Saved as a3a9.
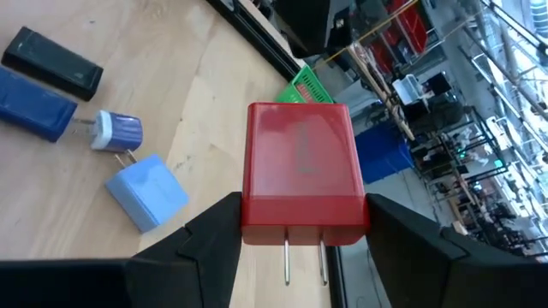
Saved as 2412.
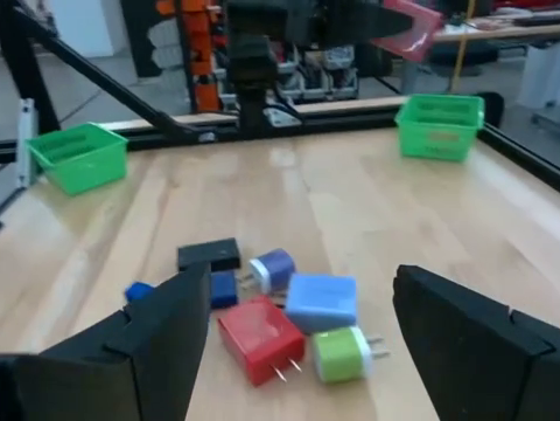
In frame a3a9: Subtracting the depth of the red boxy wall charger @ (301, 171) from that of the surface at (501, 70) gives 13.6 feet.
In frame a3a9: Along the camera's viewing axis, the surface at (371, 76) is 7.8 feet out.
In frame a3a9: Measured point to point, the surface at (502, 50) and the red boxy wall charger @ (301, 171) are 18.8 feet apart.
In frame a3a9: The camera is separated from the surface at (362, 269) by 8.1 feet.
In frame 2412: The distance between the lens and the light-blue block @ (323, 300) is 1.0 feet.
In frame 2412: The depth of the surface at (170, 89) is 9.2 feet.
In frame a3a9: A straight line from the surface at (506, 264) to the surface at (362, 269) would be 8.9 feet long.
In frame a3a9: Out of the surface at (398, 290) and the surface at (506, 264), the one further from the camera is the surface at (398, 290).
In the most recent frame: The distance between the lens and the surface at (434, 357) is 0.3 feet.
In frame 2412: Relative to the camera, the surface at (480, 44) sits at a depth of 8.7 feet.
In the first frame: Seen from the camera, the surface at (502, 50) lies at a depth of 14.1 feet.
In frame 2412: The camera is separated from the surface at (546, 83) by 10.1 feet.
